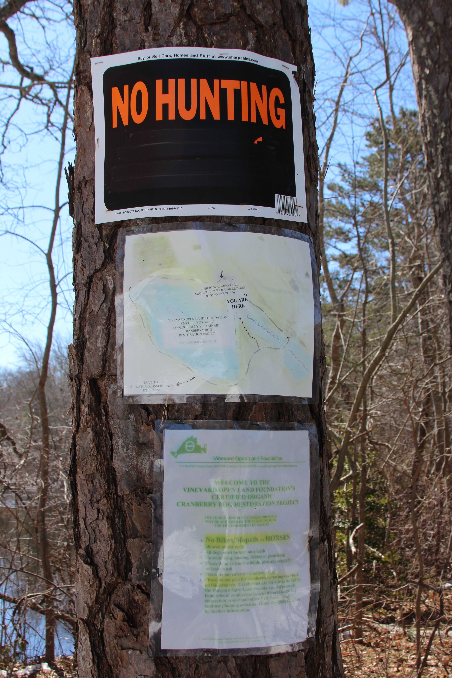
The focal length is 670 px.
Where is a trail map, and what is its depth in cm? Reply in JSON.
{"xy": [218, 314], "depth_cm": 87.8}
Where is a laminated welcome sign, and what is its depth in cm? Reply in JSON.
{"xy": [234, 539], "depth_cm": 84.4}
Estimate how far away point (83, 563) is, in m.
0.89
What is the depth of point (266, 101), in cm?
95.5
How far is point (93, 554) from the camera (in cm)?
87.9
